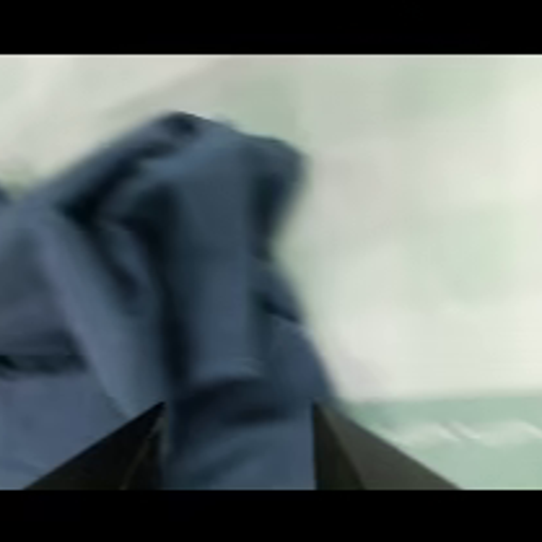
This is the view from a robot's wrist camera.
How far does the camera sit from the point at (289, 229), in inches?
10.8 in

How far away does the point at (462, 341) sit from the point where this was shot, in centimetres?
25.1 cm

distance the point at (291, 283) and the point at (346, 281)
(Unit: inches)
1.1 in

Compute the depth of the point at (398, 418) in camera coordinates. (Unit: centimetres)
27.1 cm

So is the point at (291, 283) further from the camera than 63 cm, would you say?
Nope

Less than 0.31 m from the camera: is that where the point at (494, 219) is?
Yep

